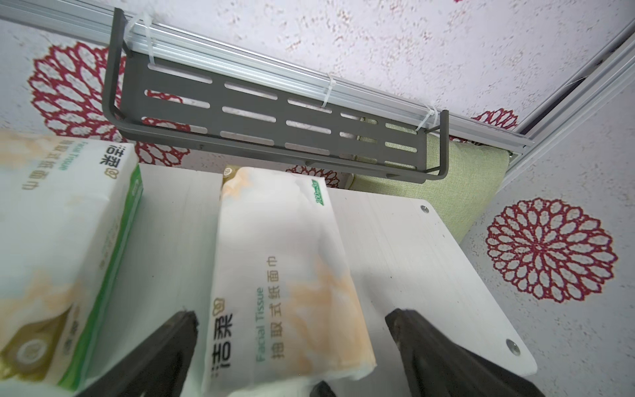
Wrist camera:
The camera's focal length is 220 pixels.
lateral offset of the inner white pack seen at x=282, y=268 from the gripper fingers (inches)? left 0.4
how far do the fingers have to go forward to get to the outer white pack seen at x=61, y=240
[inches] 0.9
Sideways distance, fingertips to the outer white pack seen at x=61, y=240 (inches)? left 4.5
My hand camera: how far up or down to the outer white pack seen at x=61, y=240 from my aim (inches)? up 0.9
Q: lateral offset of the top board seen at x=429, y=258 from the end effector's fingertips. [inches] right 5.5
By how much should the gripper move forward to bring its tips level with the inner white pack seen at x=282, y=268 (inches)? 1.2
Project the fingertip-to-top board seen at x=429, y=258 vector onto the approach axis: how long is it (inches)? 4.9
